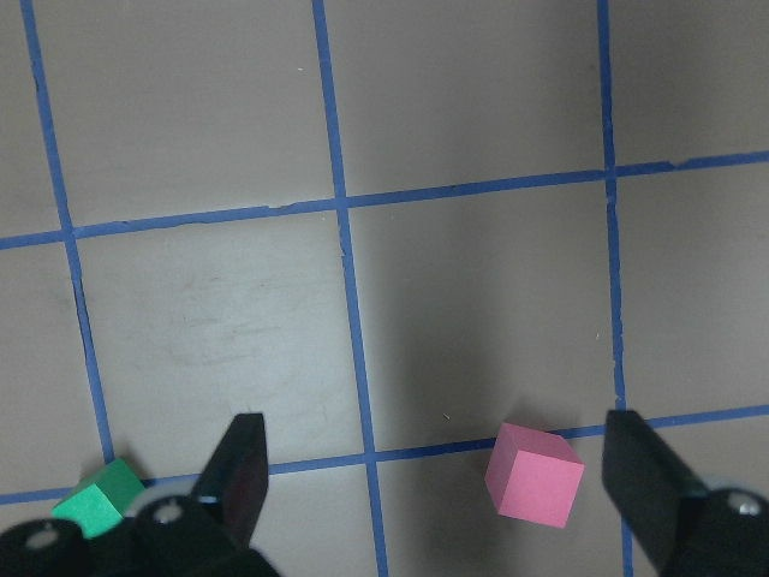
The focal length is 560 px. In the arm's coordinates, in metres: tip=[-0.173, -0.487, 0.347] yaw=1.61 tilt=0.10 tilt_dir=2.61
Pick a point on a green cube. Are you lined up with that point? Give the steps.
Green cube: pixel (97, 504)
Going straight down, the gripper lands at: (395, 282)
Gap right in the image ≈ -0.256 m
Gap up in the image ≈ -0.177 m
Image right, in the arm's axes = (cos(yaw), sin(yaw)) = (cos(1.61), sin(1.61)) = (-0.039, 0.999)
Image up, in the arm's axes = (-sin(yaw), cos(yaw)) = (-0.999, -0.039)
Move = gap right * image right + gap up * image up = -0.256 * (-0.039, 0.999) + (-0.177) * (-0.999, -0.039) = (0.187, -0.249) m
New position = tip + move = (-0.173, -0.487) + (0.187, -0.249) = (0.014, -0.736) m
Length of the move = sqrt(0.187^2 + (-0.249)^2) = 0.311 m
Lined up (within 0.02 m)? 0.311 >= 0.02, so no
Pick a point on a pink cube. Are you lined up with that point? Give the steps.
Pink cube: pixel (535, 469)
Going straight down, the gripper lands at: (395, 282)
Gap right in the image ≈ 0.113 m
Gap up in the image ≈ -0.155 m
Image right, in the arm's axes = (cos(yaw), sin(yaw)) = (cos(1.61), sin(1.61)) = (-0.039, 0.999)
Image up, in the arm's axes = (-sin(yaw), cos(yaw)) = (-0.999, -0.039)
Move = gap right * image right + gap up * image up = 0.113 * (-0.039, 0.999) + (-0.155) * (-0.999, -0.039) = (0.150, 0.119) m
New position = tip + move = (-0.173, -0.487) + (0.150, 0.119) = (-0.023, -0.368) m
Length of the move = sqrt(0.150^2 + 0.119^2) = 0.191 m
Lined up (within 0.02 m)? 0.191 >= 0.02, so no
